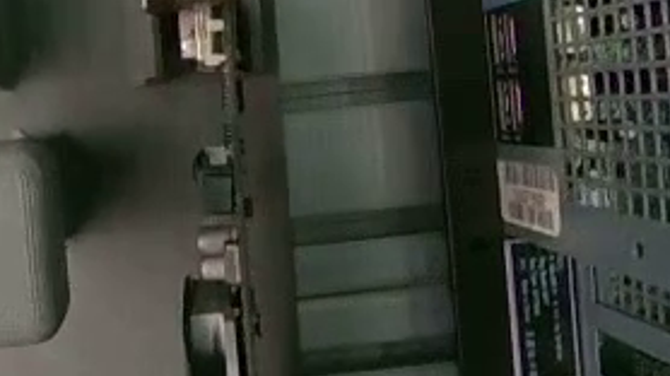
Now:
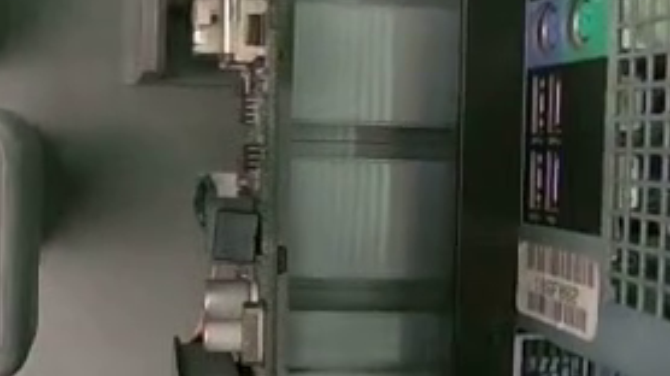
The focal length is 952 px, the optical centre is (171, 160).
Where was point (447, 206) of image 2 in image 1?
[432, 138]
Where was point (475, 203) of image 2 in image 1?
[454, 134]
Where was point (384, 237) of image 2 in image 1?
[382, 171]
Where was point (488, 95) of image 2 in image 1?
[453, 38]
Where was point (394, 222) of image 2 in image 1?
[387, 159]
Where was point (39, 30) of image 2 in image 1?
[56, 35]
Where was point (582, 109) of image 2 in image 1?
[530, 41]
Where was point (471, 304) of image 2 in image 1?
[461, 222]
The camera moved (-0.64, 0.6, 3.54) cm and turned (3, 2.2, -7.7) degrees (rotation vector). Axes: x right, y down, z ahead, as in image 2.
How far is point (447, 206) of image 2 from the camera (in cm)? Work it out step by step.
In image 1: (432, 138)
Lens distortion: small
With the camera's turn undone = (432, 138) rotated by (-3, -2.2, 7.7) degrees = (391, 220)
Disparity in x = 391 − 447 = -56 px
Pixels from centre = 391 − 171 = 220 px
Depth = (focal length × move right − pixels from centre × move ahead) ÷ disparity = (952 × (-0.64) − 220 × 3.54) ÷ (-56) = (-609.28 − 778.8) ÷ (-56) = -1388.08 ÷ (-56) = 24.8 cm
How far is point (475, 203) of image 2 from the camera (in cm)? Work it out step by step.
In image 1: (454, 134)
Lens distortion: small
With the camera's turn undone = (454, 134) rotated by (-3, -2.2, 7.7) degrees = (413, 219)
Disparity in x = 413 − 475 = -62 px
Pixels from centre = 413 − 171 = 242 px
Depth = (focal length × move right − pixels from centre × move ahead) ÷ disparity = (952 × (-0.64) − 242 × 3.54) ÷ (-62) = (-609.28 − 856.68) ÷ (-62) = -1465.96 ÷ (-62) = 23.6 cm
